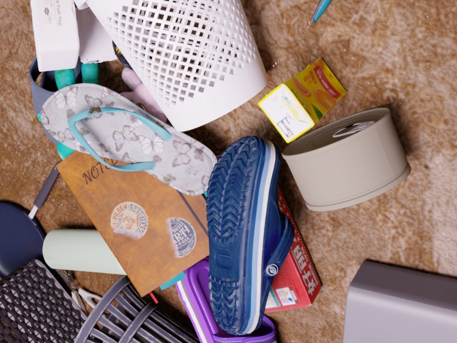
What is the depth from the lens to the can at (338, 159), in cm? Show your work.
Edges: (295, 181), (400, 140)
Actual size across the line of sight: about 13.2 cm
Size in pixels = sqrt((400 - 295)^2 + (181 - 140)^2) = 113 px
Focal length: about 550 px
Depth = focal length * actual size / size in pixels = 550 * 13.2 / 113 = 64.2 cm
